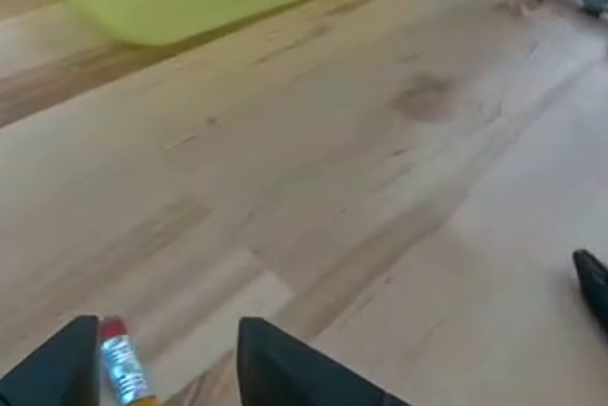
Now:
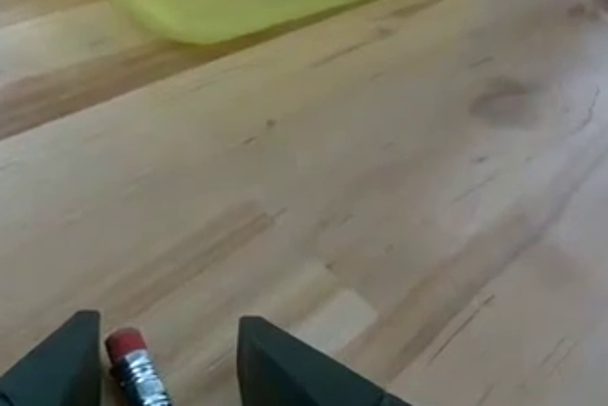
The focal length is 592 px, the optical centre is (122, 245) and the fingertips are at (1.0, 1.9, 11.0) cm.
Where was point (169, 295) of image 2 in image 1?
[116, 280]
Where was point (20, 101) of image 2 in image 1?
out of view
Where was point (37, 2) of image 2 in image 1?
[1, 4]
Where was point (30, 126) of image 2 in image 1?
out of view
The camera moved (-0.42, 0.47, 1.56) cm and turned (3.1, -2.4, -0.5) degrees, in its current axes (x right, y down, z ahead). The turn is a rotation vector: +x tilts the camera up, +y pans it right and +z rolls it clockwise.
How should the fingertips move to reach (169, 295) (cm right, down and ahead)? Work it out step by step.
Match in image 1: (116, 280)
Lens distortion: small
Corrected for the turn = (116, 280) rotated by (-3.1, 2.4, 0.5) degrees = (140, 312)
Shift in x = 140 - 169 = -29 px
Pixels from centre = 140 - 122 = 18 px
Depth = (focal length · move right - pixels from centre · move ahead) / shift = (592 · (-0.42) - 18 · 1.56) / (-29) = (-248.64 - 28.08) / (-29) = -276.72 / (-29) = 9.5 cm
Right of the camera = (x - centre x) · depth / focal length = (169 - 122) · 9.5 / 592 = 0.8 cm
Down from the camera = (y - centre y) · depth / focal length = (295 - 245) · 9.5 / 592 = 0.8 cm
Offset = (right, down, depth) - fingertips = (0.8, 0.8, 9.5) - (1.0, 1.9, 11.0) = (-0.2, -1.1, -1.5) cm
Between the fingers? maybe
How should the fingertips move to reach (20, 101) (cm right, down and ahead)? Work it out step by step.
Match in image 1: out of view, so can't triangulate
Depth ≈ 12.4 cm
Right of the camera = (x - centre x) · depth / focal length = (20 - 122) · 12.4 / 592 = -2.1 cm
Down from the camera = (y - centre y) · depth / focal length = (101 - 245) · 12.4 / 592 = -3.0 cm
Offset = (right, down, depth) - fingertips = (-2.1, -3.0, 12.4) - (1.0, 1.9, 11.0) = (-3.1, -4.9, 1.4) cm
Between the fingers? no
